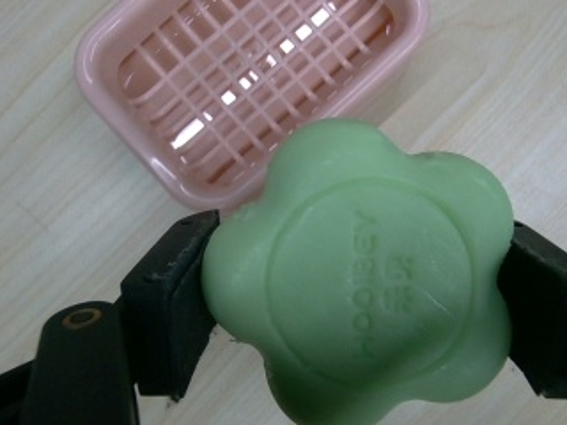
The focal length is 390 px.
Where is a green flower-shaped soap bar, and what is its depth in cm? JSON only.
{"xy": [351, 264], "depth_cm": 7.1}
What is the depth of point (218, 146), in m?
0.161
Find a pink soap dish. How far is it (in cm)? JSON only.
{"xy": [208, 75], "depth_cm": 16.0}
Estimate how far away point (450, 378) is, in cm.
7.6
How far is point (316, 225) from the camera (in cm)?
7.0
